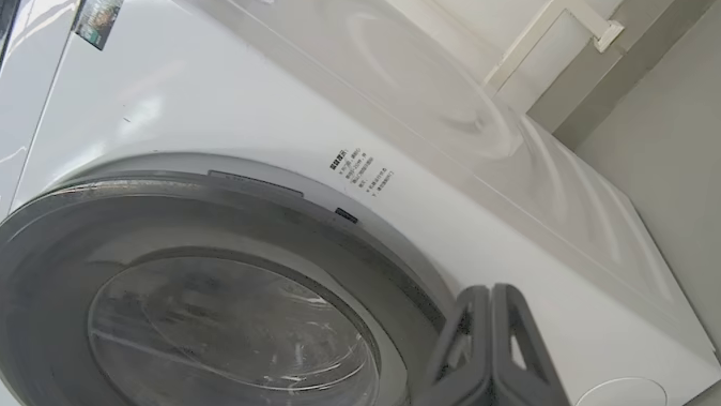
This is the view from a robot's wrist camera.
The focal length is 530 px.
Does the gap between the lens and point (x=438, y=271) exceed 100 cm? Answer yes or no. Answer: No
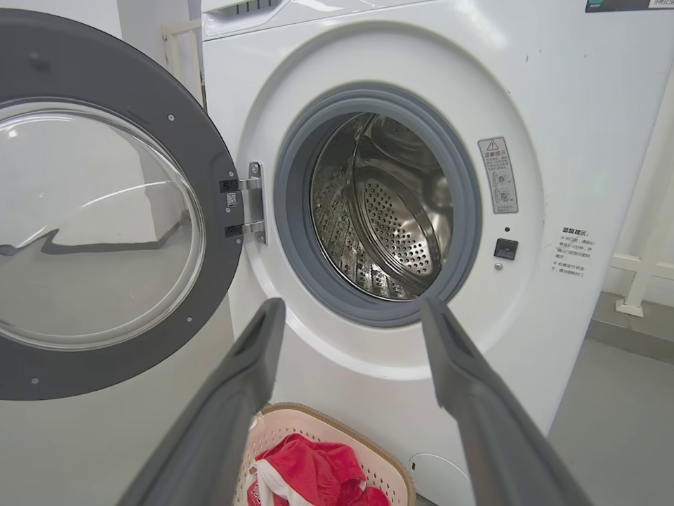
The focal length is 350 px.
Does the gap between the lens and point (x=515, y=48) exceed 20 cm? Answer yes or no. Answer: Yes
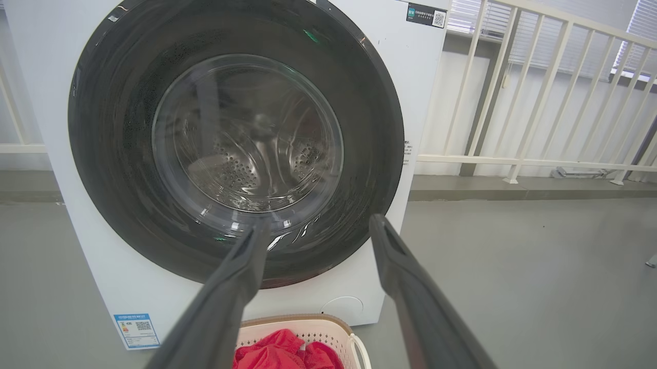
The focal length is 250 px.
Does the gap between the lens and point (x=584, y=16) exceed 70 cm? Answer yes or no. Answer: Yes
